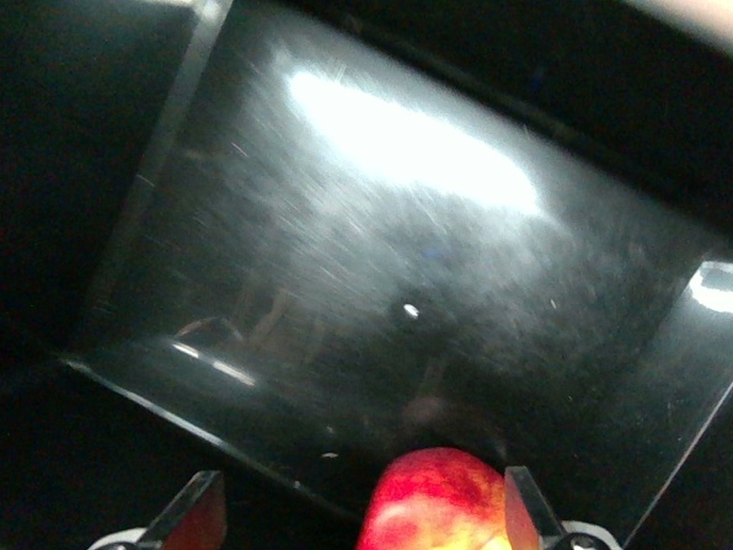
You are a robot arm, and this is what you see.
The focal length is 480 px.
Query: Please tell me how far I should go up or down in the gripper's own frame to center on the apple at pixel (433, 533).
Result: down 3.0cm
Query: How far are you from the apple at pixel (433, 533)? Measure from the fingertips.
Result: 4.2cm
